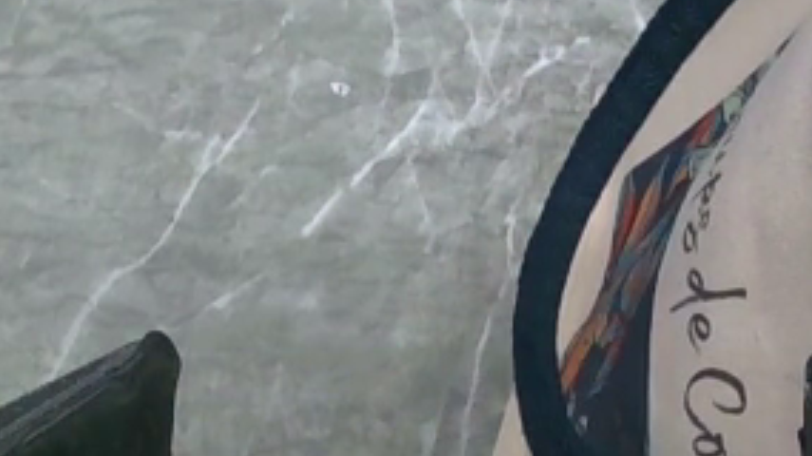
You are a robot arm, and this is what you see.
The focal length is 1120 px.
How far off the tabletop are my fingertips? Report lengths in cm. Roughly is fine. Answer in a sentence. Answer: The tips are 25 cm up.
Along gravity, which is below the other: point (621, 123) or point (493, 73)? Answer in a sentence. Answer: It's point (493, 73).
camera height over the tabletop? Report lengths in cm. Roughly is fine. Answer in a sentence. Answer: The camera is at 39 cm.
